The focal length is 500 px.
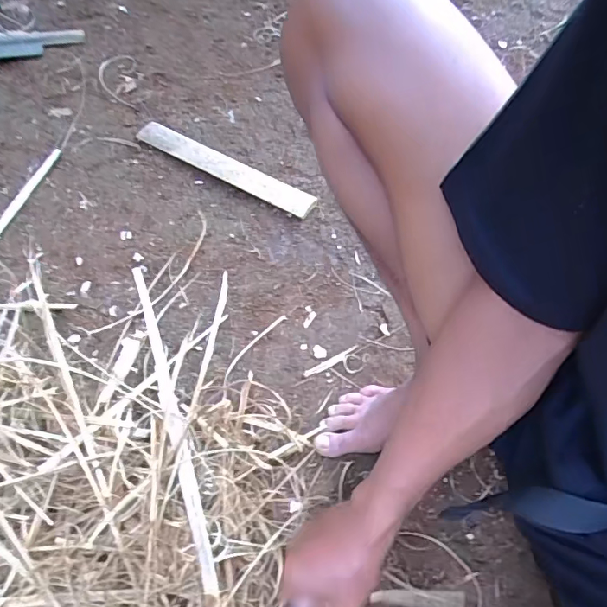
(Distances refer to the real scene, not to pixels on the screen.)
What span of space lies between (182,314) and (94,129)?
0.42 meters

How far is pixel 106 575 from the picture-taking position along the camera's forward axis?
0.51 m

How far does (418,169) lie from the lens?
0.36m

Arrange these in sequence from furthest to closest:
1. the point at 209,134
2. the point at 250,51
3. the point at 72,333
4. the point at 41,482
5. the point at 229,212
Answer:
the point at 250,51, the point at 209,134, the point at 229,212, the point at 72,333, the point at 41,482

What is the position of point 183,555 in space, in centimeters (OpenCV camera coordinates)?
(-12.3, 25.9, 51.0)

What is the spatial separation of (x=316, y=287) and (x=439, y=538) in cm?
35.8

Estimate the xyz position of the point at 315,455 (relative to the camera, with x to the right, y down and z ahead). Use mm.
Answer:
(14, 183, 600)

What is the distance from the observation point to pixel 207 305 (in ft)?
2.28

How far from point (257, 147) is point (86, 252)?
340mm

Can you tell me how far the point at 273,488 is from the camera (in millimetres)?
568

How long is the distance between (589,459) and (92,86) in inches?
38.27

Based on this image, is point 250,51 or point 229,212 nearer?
point 229,212

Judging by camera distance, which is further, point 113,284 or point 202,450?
point 113,284

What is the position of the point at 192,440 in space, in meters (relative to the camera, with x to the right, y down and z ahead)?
(-0.126, 0.155, 0.562)

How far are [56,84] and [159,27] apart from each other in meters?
0.25

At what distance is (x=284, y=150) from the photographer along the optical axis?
86.5 centimetres

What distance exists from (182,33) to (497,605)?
1.10 meters

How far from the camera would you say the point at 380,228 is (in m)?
0.41

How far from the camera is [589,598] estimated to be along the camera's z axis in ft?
1.13

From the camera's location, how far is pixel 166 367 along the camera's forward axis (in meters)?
0.61

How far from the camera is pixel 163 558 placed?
1.717 ft

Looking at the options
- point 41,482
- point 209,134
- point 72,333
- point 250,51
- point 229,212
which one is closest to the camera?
point 41,482

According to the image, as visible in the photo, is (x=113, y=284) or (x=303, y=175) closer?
(x=113, y=284)
